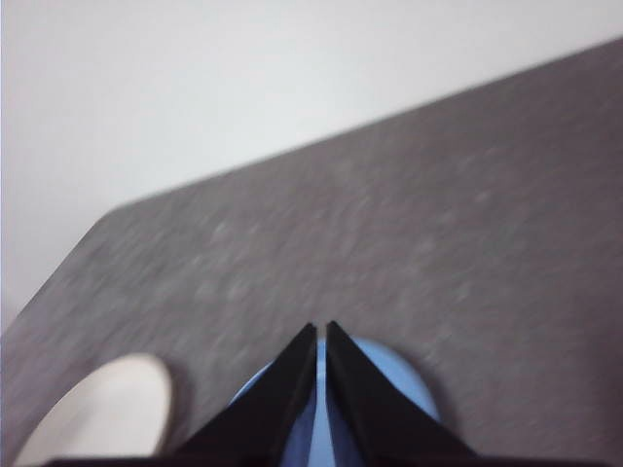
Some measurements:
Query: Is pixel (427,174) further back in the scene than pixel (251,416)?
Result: Yes
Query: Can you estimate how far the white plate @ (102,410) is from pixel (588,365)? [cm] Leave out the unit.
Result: 47.7
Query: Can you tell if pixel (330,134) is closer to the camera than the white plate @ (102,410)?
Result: No
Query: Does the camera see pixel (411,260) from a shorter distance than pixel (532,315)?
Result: No
